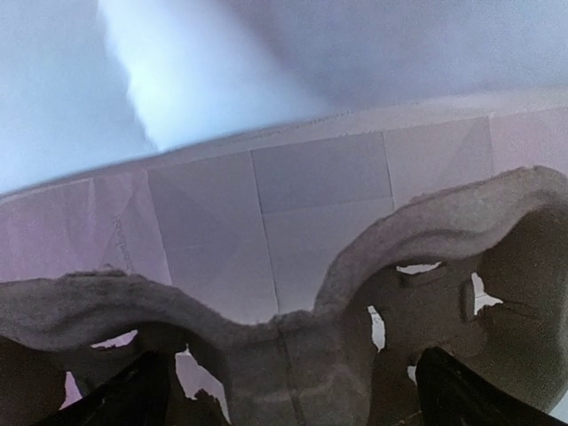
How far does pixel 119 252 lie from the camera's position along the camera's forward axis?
18.5cm

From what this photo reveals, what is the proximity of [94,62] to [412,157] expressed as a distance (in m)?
0.217

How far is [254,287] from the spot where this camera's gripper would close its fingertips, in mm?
86

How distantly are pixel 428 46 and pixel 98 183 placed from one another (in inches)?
9.02

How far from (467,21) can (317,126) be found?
11.9 cm

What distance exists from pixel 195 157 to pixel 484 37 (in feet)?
0.630

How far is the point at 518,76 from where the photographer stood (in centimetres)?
13.6

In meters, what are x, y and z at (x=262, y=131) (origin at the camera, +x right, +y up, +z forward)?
(-0.014, 0.043, 0.162)

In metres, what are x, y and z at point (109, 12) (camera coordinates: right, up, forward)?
(-0.127, 0.141, 0.156)

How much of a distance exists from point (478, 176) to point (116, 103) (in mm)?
229

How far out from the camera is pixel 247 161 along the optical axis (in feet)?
0.542

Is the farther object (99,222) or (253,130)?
(99,222)

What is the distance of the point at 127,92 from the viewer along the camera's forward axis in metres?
0.166

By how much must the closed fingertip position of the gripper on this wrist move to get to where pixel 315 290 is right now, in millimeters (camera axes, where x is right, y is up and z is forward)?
(14, 9, 77)

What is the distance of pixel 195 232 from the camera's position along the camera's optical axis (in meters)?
0.175

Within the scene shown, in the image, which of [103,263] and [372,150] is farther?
[103,263]

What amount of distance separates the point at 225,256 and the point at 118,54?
0.154 meters

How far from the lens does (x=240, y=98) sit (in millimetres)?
161

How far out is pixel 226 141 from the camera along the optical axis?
0.542 feet

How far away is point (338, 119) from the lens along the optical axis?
15.6 centimetres

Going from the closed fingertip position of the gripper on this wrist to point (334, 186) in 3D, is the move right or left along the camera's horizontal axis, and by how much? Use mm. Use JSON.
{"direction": "right", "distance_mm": 23}

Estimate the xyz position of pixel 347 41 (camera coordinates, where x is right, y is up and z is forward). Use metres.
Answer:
(0.033, 0.095, 0.149)

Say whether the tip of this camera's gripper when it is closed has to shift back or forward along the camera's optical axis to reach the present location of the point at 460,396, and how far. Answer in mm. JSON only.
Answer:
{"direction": "back", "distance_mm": 29}

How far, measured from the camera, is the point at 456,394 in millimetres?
65

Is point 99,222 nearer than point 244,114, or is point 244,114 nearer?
point 244,114
